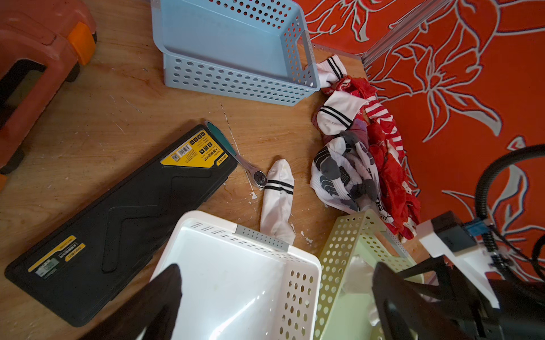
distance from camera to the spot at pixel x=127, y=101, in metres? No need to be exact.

~0.28 m

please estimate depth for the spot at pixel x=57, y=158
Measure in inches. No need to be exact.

~9 in

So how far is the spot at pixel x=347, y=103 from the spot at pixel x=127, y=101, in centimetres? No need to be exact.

~44 cm

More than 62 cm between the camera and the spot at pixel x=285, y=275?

no

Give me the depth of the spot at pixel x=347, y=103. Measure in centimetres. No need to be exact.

~46 cm

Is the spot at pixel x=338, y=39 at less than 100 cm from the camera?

yes

